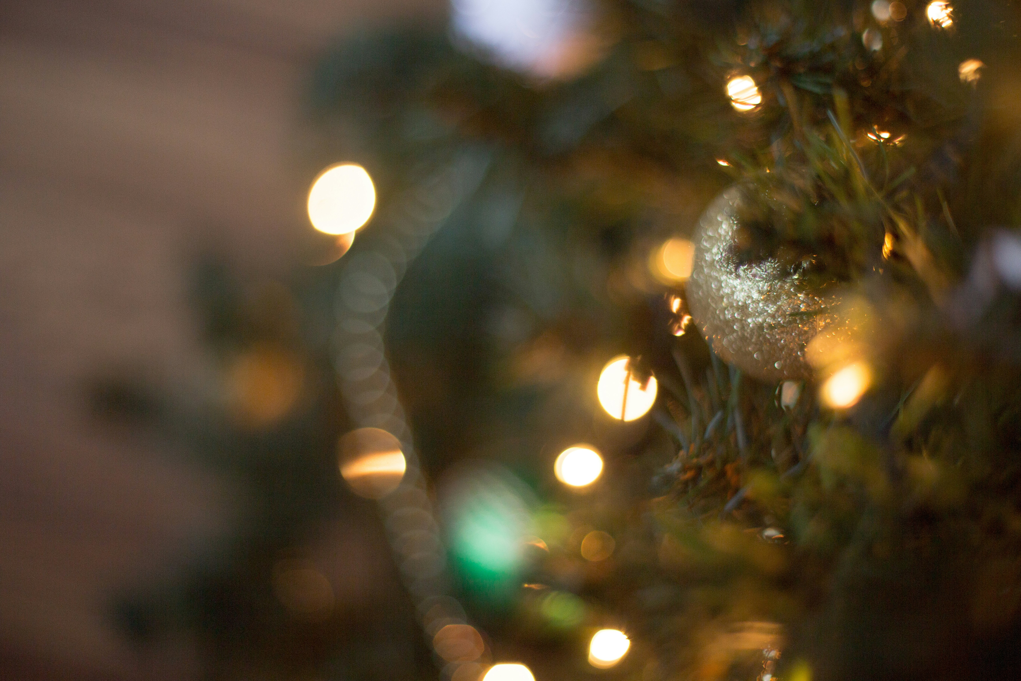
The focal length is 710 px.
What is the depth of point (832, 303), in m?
0.208
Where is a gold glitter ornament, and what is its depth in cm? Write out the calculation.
Position in the image: (752, 300)
Opposite edges: (699, 219), (804, 378)
Apparent size = √((804 − 699)² + (378 − 219)²) = 191 px
Physical size ≈ 5.8 cm
Distance = focal length × physical size ÷ apparent size = 710 × 5.8 ÷ 191 = 21.6 cm
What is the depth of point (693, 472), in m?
0.238
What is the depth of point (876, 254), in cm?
19.6
